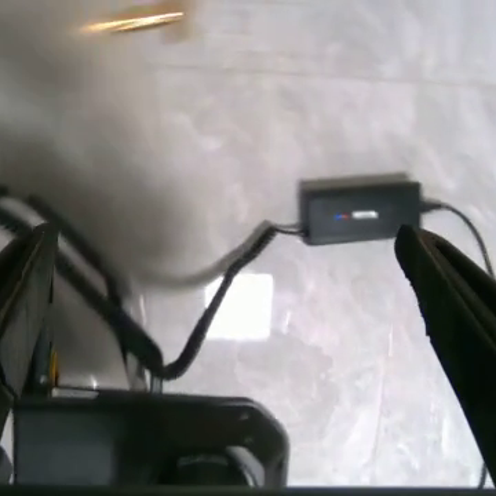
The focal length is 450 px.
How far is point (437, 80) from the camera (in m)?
0.80
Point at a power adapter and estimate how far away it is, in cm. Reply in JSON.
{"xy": [356, 208], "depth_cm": 78.5}
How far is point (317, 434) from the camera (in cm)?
93.2
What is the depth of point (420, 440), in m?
0.94
